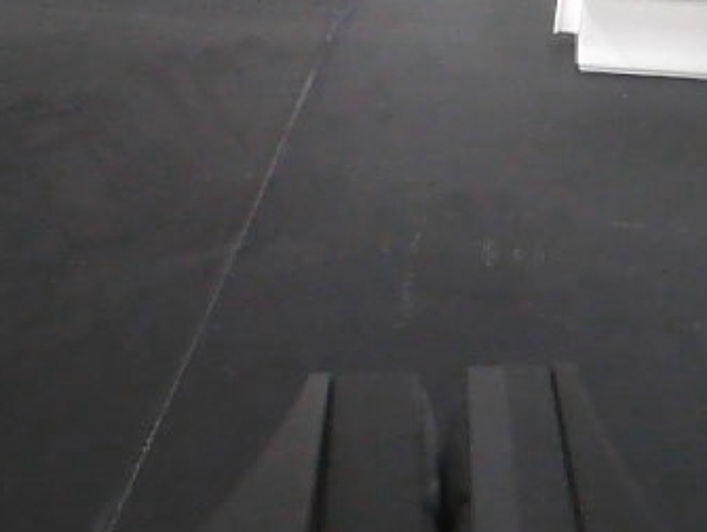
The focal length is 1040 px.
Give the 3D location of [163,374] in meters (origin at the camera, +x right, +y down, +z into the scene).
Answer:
(-0.062, 0.035, 0.355)

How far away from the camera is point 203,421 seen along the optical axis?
0.338 meters

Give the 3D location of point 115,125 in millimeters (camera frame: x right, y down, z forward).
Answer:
(-110, -66, 492)

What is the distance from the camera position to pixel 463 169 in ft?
1.494

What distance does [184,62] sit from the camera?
1.786ft

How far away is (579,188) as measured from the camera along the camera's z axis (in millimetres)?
440

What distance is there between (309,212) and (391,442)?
1.089 ft

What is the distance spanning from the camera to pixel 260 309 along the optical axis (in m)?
0.381

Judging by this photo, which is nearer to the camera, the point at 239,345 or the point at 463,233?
the point at 239,345

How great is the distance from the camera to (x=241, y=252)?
409 mm

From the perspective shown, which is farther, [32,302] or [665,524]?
[32,302]

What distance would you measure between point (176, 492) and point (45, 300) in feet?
0.354

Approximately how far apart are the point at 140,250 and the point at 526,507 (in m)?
0.336

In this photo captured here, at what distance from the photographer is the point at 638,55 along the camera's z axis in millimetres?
515

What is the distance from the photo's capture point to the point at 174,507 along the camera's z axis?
0.310m

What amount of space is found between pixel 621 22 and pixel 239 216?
21.9cm

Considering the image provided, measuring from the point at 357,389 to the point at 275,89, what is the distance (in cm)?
42.2

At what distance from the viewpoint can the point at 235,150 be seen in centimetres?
47.3

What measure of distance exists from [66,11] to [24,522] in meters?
0.367

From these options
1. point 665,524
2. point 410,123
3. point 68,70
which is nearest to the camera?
point 665,524

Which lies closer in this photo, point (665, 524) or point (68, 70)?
point (665, 524)

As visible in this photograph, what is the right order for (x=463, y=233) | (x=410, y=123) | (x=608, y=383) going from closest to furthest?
(x=608, y=383) → (x=463, y=233) → (x=410, y=123)

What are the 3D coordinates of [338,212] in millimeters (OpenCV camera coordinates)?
(-6, -22, 431)
